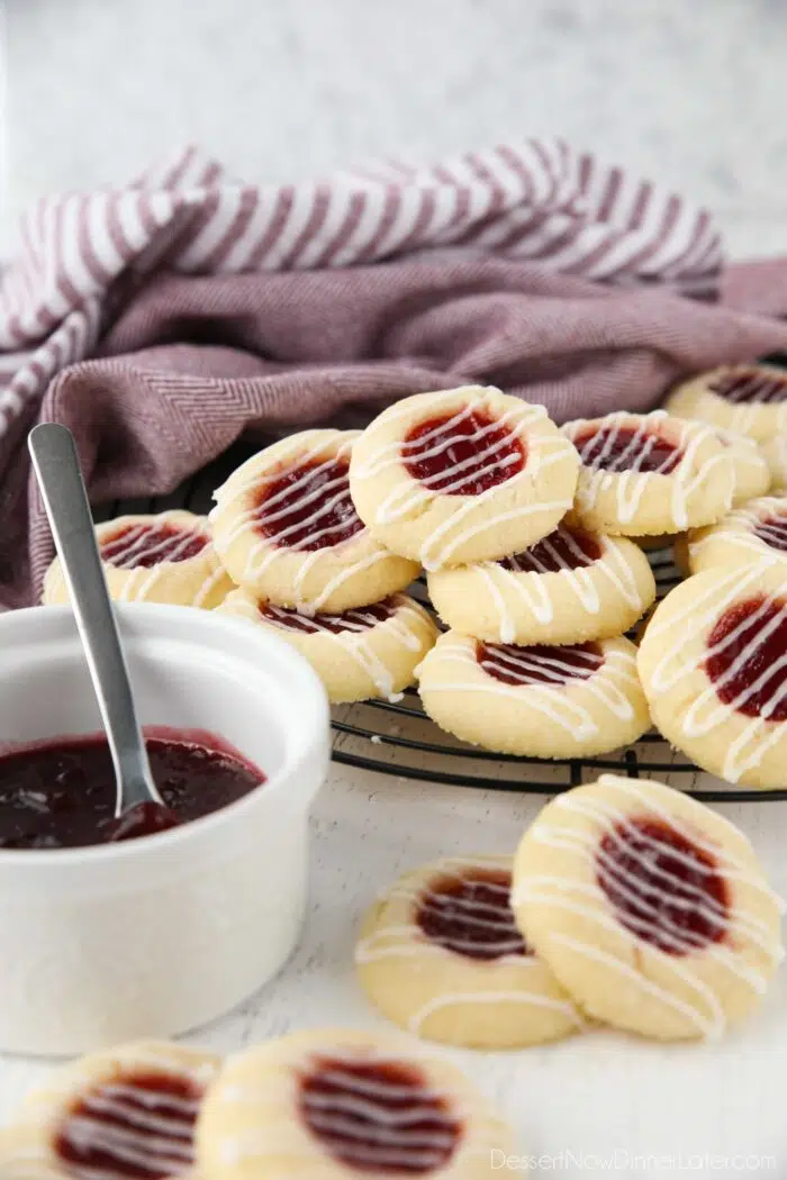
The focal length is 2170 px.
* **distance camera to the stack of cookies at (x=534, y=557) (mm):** 536
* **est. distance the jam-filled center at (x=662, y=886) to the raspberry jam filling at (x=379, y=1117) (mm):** 82
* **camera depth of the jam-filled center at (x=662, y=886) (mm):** 446
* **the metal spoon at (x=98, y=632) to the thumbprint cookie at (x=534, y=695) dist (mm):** 101
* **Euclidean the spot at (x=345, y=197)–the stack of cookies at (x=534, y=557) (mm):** 194
